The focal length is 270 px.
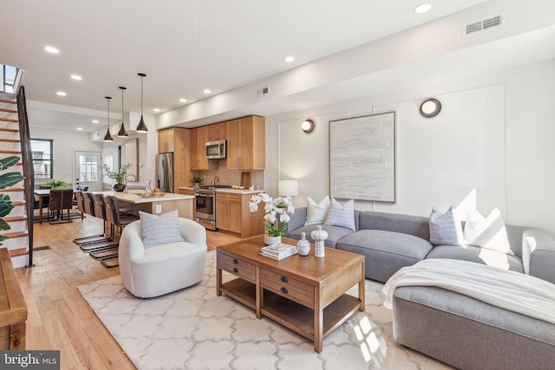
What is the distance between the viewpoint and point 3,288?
1228 millimetres

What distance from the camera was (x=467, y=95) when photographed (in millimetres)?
3193

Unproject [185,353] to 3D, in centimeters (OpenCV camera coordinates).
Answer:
(-65, 118, 187)

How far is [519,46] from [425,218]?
197 cm

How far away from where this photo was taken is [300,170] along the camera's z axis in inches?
195

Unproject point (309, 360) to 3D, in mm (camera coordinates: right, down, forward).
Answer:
(214, 1190, 1804)

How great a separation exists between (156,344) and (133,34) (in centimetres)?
310

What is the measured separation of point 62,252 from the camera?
13.8 feet

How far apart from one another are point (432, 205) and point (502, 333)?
2179mm

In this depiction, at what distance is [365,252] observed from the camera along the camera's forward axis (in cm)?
305

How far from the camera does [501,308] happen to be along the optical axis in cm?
160

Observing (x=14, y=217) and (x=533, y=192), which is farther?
(x=14, y=217)

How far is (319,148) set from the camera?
4645 mm

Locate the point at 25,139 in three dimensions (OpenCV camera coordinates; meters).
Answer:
(-3.54, -0.63, 3.75)

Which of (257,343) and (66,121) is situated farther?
(66,121)

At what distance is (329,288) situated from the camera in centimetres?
198

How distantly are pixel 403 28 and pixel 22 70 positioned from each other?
17.8 ft

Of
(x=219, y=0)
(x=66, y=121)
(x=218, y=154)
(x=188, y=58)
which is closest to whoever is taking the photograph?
(x=219, y=0)

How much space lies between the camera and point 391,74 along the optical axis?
3135 mm

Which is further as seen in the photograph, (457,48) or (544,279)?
(457,48)

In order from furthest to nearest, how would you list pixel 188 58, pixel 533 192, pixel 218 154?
pixel 218 154 > pixel 188 58 > pixel 533 192

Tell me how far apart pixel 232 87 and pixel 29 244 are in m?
3.75

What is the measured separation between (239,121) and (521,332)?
16.5 feet
